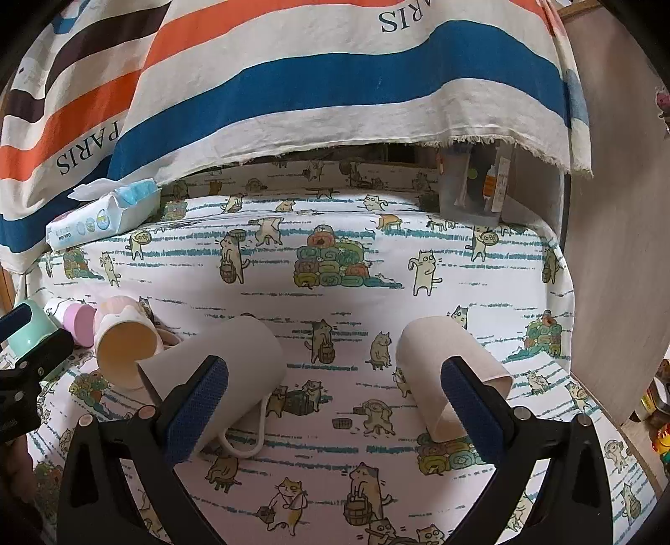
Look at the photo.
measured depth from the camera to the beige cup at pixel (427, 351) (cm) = 20
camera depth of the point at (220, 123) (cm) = 24
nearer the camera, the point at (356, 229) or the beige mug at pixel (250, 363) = beige mug at pixel (250, 363)
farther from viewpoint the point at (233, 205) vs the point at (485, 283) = point at (233, 205)
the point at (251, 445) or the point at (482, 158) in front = point at (251, 445)
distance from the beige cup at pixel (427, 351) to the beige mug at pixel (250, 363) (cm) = 15
